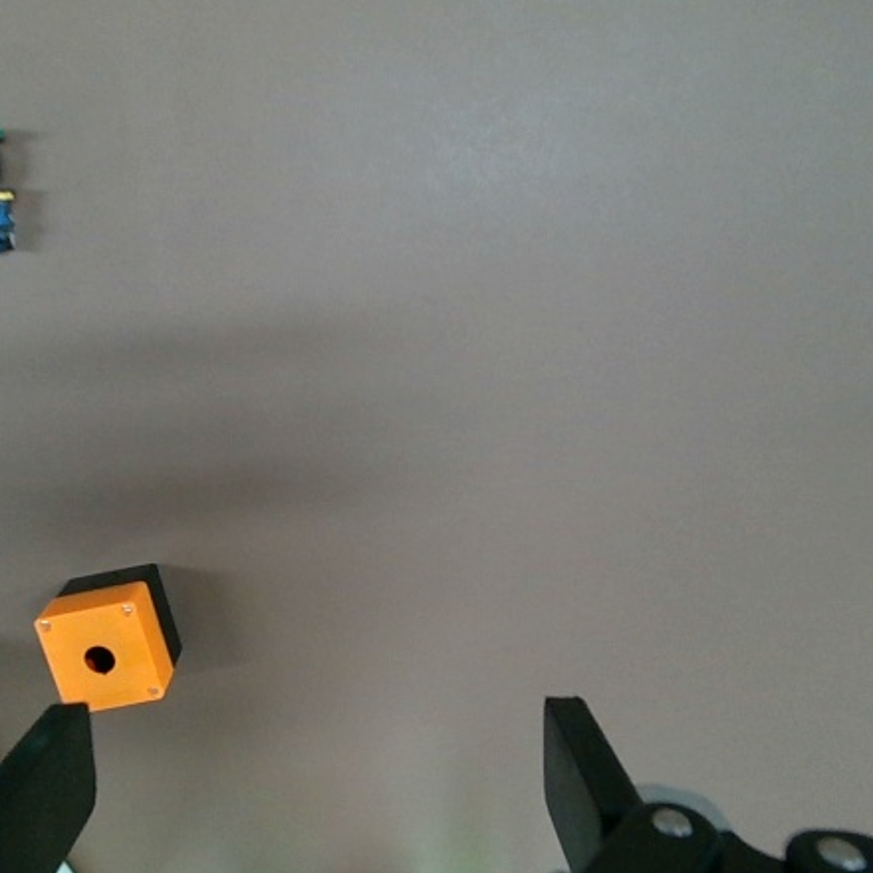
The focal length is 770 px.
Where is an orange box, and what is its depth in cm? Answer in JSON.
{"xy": [108, 629], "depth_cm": 52.6}
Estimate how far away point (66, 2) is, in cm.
47.8
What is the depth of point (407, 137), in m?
0.499
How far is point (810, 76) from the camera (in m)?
0.488
